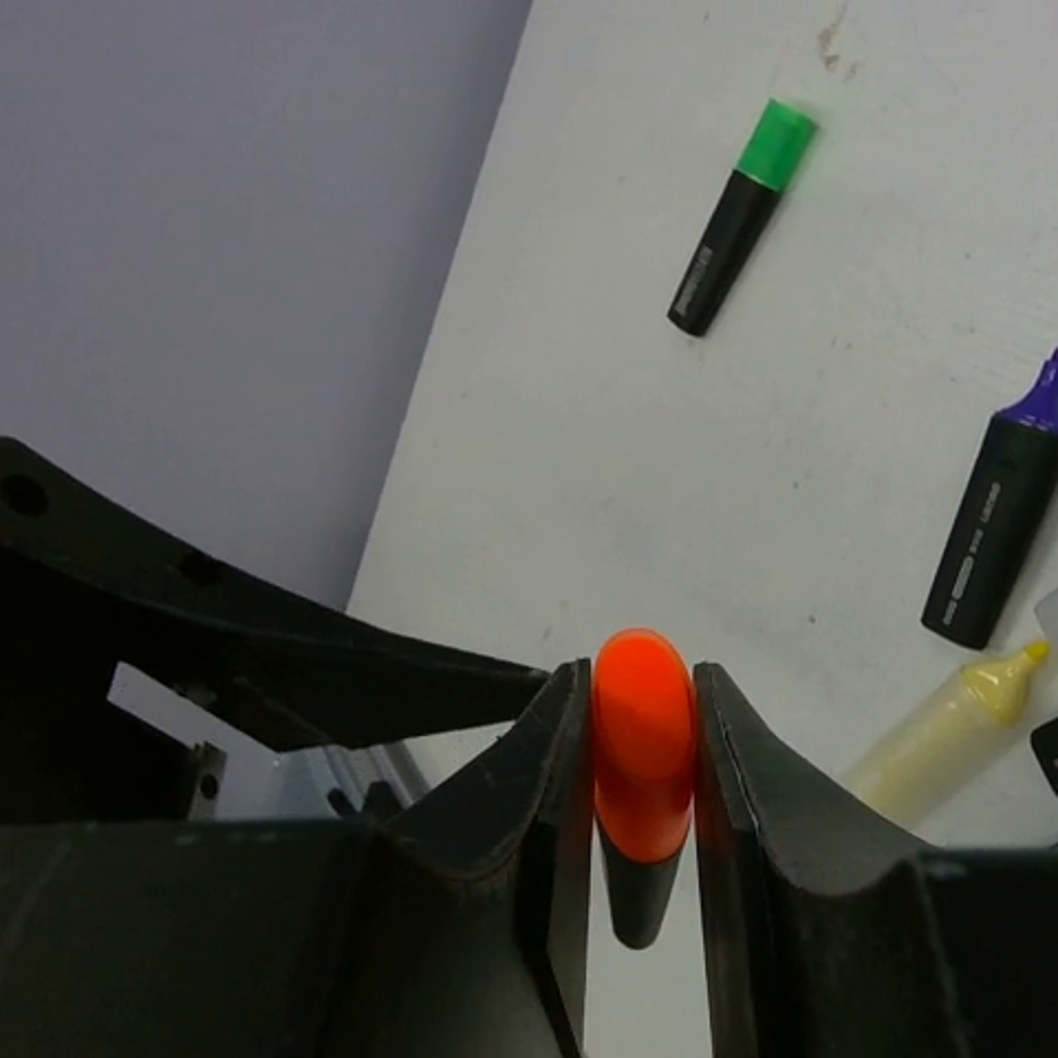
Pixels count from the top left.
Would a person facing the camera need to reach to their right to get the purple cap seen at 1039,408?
no

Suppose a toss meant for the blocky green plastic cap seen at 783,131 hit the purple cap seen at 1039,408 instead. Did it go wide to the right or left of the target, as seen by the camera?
right

